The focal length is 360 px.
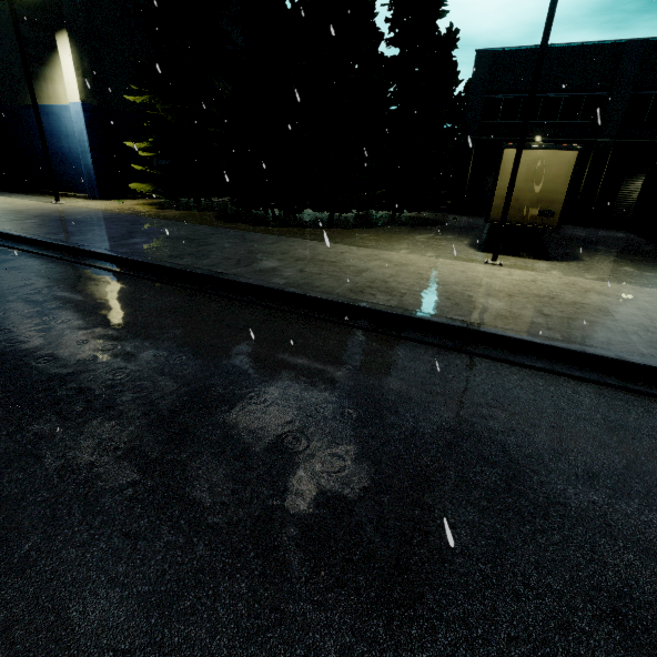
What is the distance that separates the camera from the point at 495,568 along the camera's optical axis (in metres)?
2.51

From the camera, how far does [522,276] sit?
916 centimetres

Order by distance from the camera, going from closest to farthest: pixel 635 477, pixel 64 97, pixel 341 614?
pixel 341 614
pixel 635 477
pixel 64 97

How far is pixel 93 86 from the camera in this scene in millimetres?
20795

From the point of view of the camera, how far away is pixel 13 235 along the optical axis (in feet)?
35.3

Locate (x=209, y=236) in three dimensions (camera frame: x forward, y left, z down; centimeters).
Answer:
(1209, 402, -312)

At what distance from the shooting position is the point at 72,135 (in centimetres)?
2180

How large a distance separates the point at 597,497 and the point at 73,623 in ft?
13.1

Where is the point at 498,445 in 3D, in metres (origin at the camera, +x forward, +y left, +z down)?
(3.67, -1.77, 1.21)

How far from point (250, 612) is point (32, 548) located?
1.61 m

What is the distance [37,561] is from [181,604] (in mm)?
1078

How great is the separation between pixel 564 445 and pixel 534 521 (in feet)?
3.98

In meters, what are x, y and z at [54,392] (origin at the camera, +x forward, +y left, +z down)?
(4.19, 3.15, 0.73)

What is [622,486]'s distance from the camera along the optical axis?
10.6 feet

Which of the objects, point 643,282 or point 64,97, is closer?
point 643,282

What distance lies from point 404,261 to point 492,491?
308 inches

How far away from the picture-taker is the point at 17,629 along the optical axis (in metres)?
2.11

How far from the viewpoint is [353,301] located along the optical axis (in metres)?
6.70

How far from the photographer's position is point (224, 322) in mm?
6242

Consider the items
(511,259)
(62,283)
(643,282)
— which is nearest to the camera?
(62,283)

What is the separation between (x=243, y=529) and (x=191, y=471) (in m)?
0.80

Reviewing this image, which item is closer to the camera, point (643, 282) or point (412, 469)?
point (412, 469)

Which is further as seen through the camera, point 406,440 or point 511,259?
point 511,259
